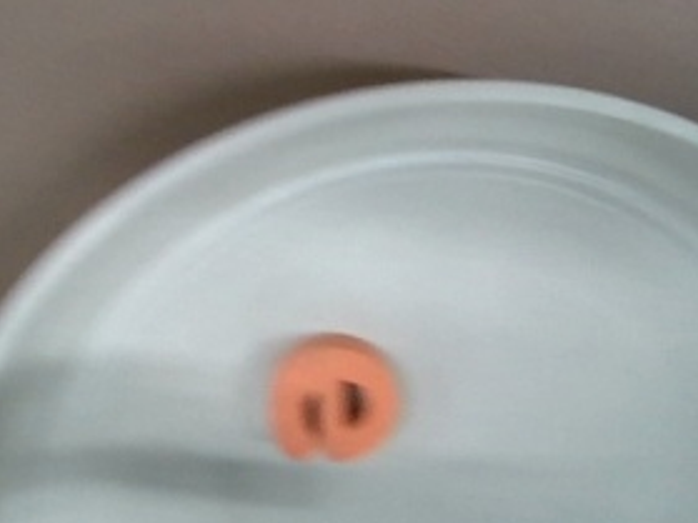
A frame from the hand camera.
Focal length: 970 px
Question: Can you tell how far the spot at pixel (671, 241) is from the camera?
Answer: 7.3 inches.

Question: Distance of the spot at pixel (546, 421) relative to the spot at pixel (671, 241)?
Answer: 1.8 inches.

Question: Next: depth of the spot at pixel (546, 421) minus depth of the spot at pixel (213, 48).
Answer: 1.1 inches.

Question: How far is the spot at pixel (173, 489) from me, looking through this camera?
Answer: 8.0 inches.

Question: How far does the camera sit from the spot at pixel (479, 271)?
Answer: 7.5 inches.

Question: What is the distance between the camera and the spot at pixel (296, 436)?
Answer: 7.6 inches.

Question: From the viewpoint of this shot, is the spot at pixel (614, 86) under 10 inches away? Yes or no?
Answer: Yes.

